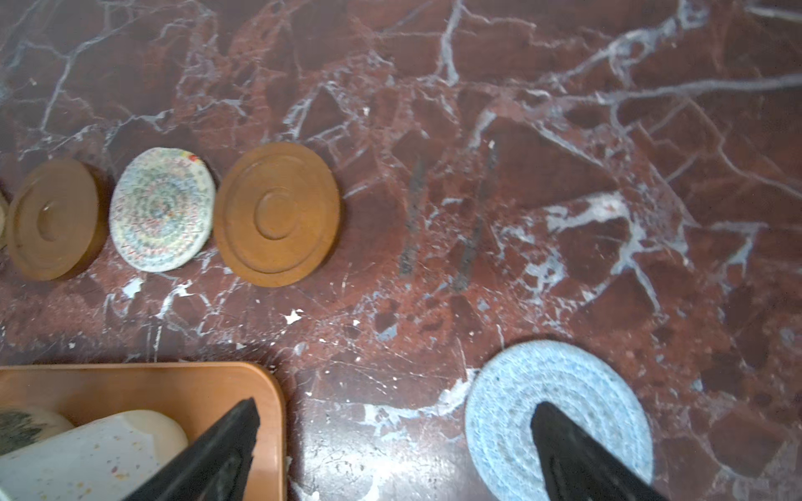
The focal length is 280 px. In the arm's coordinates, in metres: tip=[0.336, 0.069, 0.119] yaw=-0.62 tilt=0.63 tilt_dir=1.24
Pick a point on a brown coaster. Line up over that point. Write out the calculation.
Brown coaster: at (277, 206)
Going straight down, the gripper lands at: (418, 349)
Error right in the picture ≈ -0.111 m
Error up in the picture ≈ 0.102 m
Picture right, in the arm's axes = (cos(yaw), sin(yaw)) = (cos(-0.62), sin(-0.62)) = (0.814, -0.581)
Picture up, in the arm's axes = (-sin(yaw), cos(yaw)) = (0.581, 0.814)
Move = error right * picture right + error up * picture up = -0.111 * (0.814, -0.581) + 0.102 * (0.581, 0.814) = (-0.031, 0.148) m
Target = tip + move = (0.336, 0.069) + (-0.031, 0.148) = (0.305, 0.217) m
Distance to move = sqrt((-0.031)^2 + 0.148^2) = 0.151 m
Lined up to begin with (within 0.02 m)? 0.151 >= 0.02, so no
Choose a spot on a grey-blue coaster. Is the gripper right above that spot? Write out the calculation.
Grey-blue coaster: at (539, 371)
Going straight down, the gripper lands at: (418, 349)
Error right in the picture ≈ 0.079 m
Error up in the picture ≈ -0.010 m
Picture right, in the arm's axes = (cos(yaw), sin(yaw)) = (cos(-0.62), sin(-0.62)) = (0.814, -0.581)
Picture up, in the arm's axes = (-sin(yaw), cos(yaw)) = (0.581, 0.814)
Move = error right * picture right + error up * picture up = 0.079 * (0.814, -0.581) + (-0.010) * (0.581, 0.814) = (0.058, -0.054) m
Target = tip + move = (0.336, 0.069) + (0.058, -0.054) = (0.394, 0.015) m
Distance to move = sqrt(0.058^2 + (-0.054)^2) = 0.079 m
Lined up (within 0.02 m)? 0.079 >= 0.02, so no
